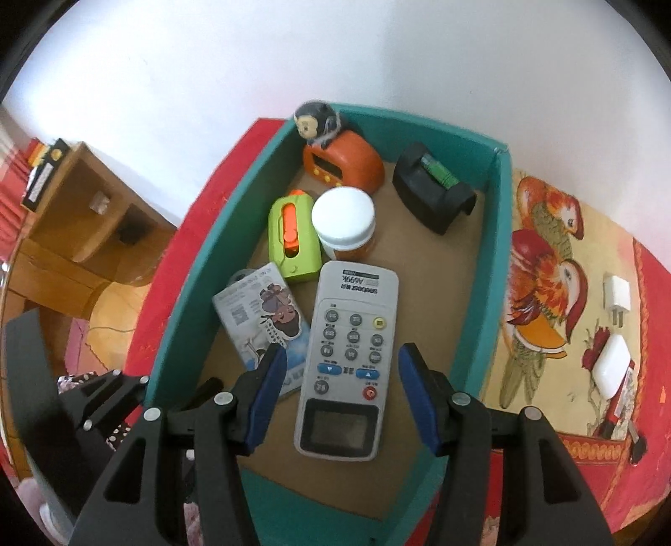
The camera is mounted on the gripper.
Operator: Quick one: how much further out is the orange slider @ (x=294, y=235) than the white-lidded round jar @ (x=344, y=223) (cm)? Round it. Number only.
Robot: 3
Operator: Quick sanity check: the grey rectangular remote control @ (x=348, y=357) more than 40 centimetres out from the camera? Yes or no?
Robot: no
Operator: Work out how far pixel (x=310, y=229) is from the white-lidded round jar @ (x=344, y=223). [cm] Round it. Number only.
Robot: 4
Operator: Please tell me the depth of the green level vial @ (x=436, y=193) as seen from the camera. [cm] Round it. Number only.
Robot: 17
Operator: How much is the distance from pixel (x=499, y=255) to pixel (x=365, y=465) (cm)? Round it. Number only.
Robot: 16
